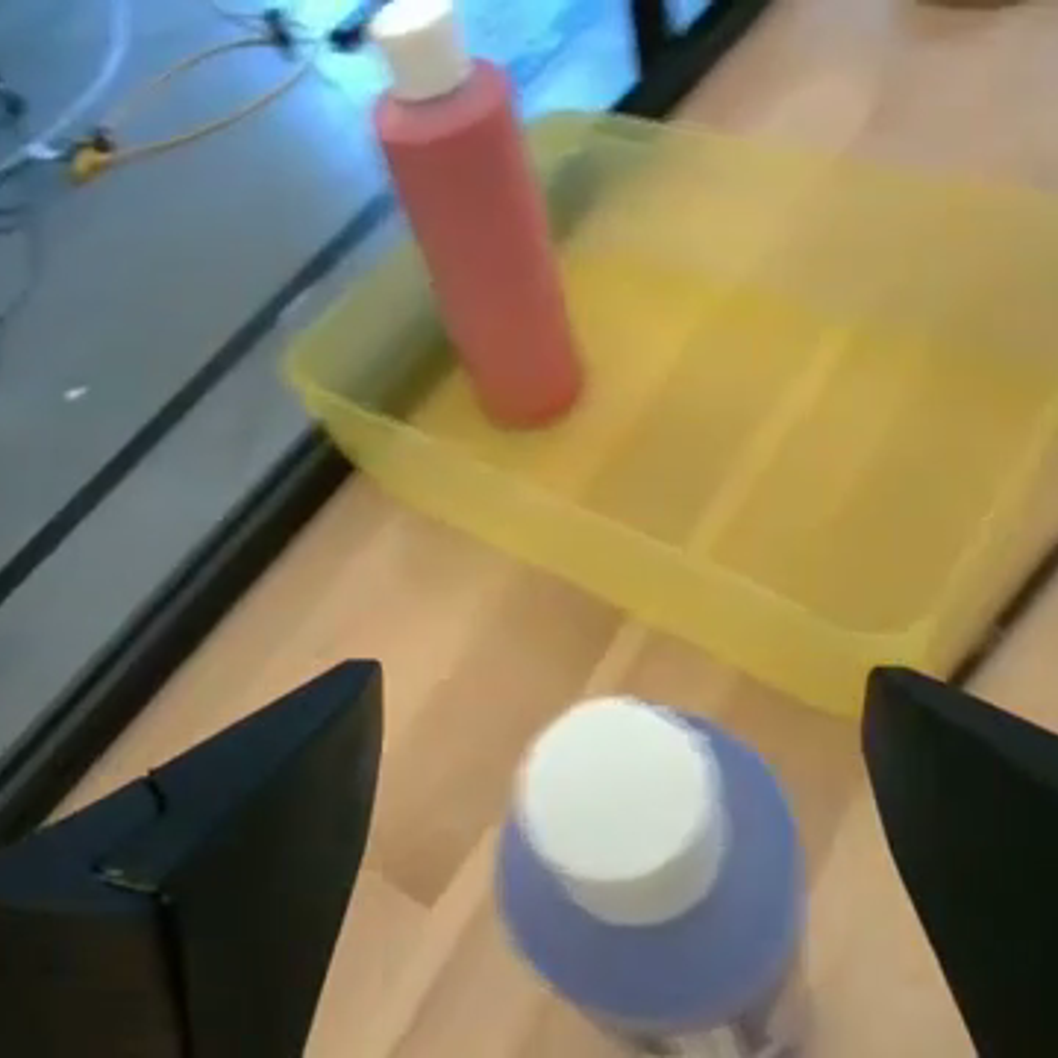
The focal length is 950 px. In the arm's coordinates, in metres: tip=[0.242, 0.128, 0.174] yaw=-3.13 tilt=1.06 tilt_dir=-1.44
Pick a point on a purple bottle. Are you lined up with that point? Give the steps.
Purple bottle: at (650, 856)
Spot straight below the gripper: (646, 797)
Offset right in the image ≈ 0.000 m
Offset up in the image ≈ -0.008 m
Image right, in the arm's axes = (cos(yaw), sin(yaw)) = (cos(-3.13), sin(-3.13)) = (-1.000, -0.012)
Image up, in the arm's axes = (-sin(yaw), cos(yaw)) = (0.012, -1.000)
Move = offset right × image right + offset up × image up = 0.000 × (-1.000, -0.012) + (-0.008) × (0.012, -1.000) = (0.000, 0.008) m
New position = tip + move = (0.242, 0.128) + (0.000, 0.008) = (0.242, 0.136) m
Distance to move = √(0.000² + 0.008²) = 0.008 m
Lined up (within 0.02 m)? 0.008 < 0.02, so yes
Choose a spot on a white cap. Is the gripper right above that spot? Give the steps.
White cap: at (618, 780)
Spot straight below the gripper: (646, 797)
Offset right in the image ≈ -0.004 m
Offset up in the image ≈ 0.003 m
Image right, in the arm's axes = (cos(yaw), sin(yaw)) = (cos(-3.13), sin(-3.13)) = (-1.000, -0.012)
Image up, in the arm's axes = (-sin(yaw), cos(yaw)) = (0.012, -1.000)
Move = offset right × image right + offset up × image up = -0.004 × (-1.000, -0.012) + 0.003 × (0.012, -1.000) = (0.004, -0.003) m
New position = tip + move = (0.242, 0.128) + (0.004, -0.003) = (0.246, 0.125) m
Distance to move = √(0.004² + (-0.003)²) = 0.005 m
Lined up (within 0.02 m)? 0.005 < 0.02, so yes
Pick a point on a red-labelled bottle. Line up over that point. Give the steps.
Red-labelled bottle: at (448, 130)
Spot straight below the gripper: (646, 797)
Offset right in the image ≈ -0.048 m
Offset up in the image ≈ 0.236 m
Image right, in the arm's axes = (cos(yaw), sin(yaw)) = (cos(-3.13), sin(-3.13)) = (-1.000, -0.012)
Image up, in the arm's axes = (-sin(yaw), cos(yaw)) = (0.012, -1.000)
Move = offset right × image right + offset up × image up = -0.048 × (-1.000, -0.012) + 0.236 × (0.012, -1.000) = (0.051, -0.235) m
New position = tip + move = (0.242, 0.128) + (0.051, -0.235) = (0.293, -0.107) m
Distance to move = √(0.051² + (-0.235)²) = 0.240 m
Lined up before the move (within 0.02 m)? 0.240 ≥ 0.02, so no
